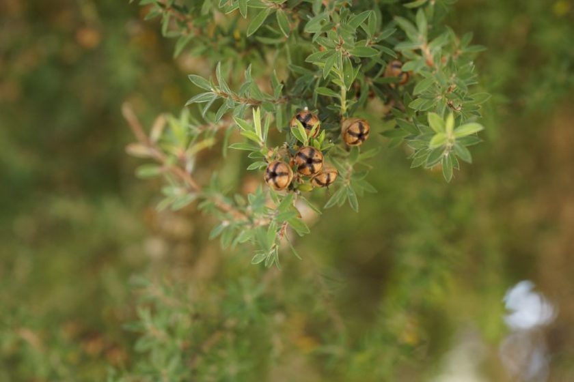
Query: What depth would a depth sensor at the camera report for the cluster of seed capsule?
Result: 0.192 meters
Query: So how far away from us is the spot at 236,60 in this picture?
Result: 0.239 meters
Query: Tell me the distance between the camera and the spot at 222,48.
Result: 0.236 meters
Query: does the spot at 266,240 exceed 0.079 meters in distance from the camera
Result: yes
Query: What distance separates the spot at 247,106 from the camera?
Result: 0.205 meters
